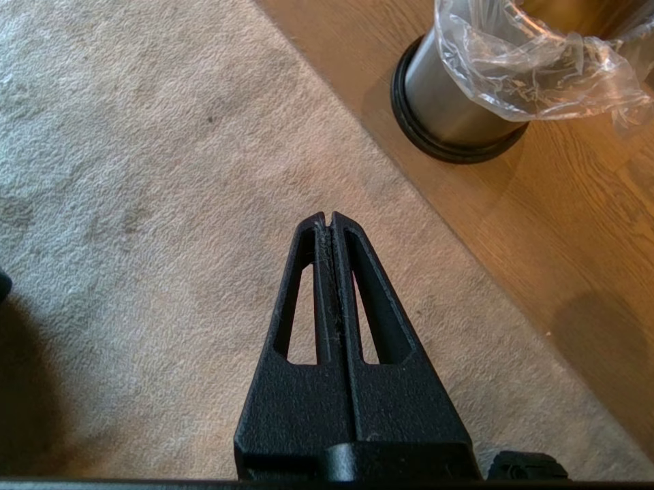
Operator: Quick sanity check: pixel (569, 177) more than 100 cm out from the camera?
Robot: no
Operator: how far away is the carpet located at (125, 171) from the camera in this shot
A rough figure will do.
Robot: Maybe 0.67 m.
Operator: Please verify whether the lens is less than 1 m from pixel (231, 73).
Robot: yes
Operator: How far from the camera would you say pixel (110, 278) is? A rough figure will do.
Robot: Depth: 0.65 m.
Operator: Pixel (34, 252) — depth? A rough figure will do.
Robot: 0.64 m.
